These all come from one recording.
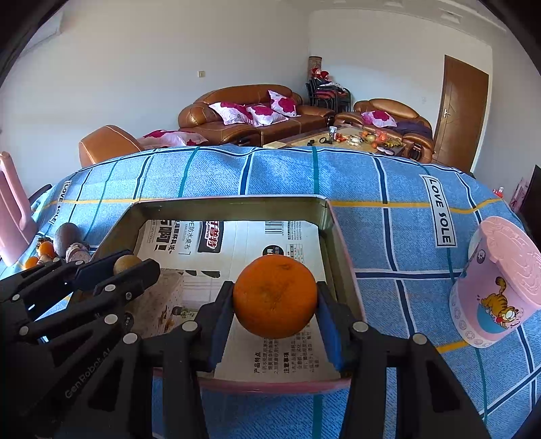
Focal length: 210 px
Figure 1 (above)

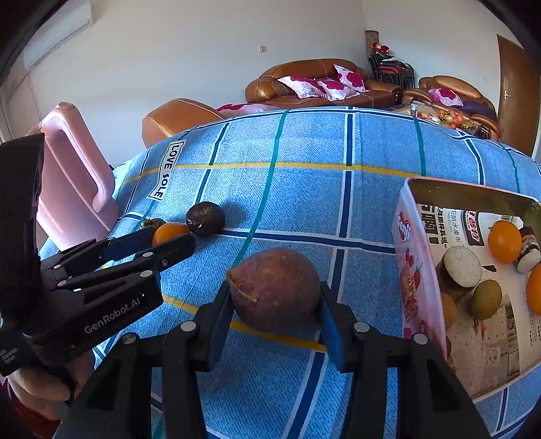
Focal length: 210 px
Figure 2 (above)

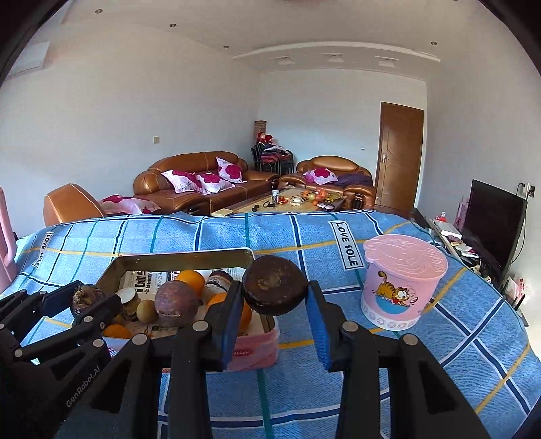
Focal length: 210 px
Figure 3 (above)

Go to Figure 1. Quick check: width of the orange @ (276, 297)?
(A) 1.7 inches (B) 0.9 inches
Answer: A
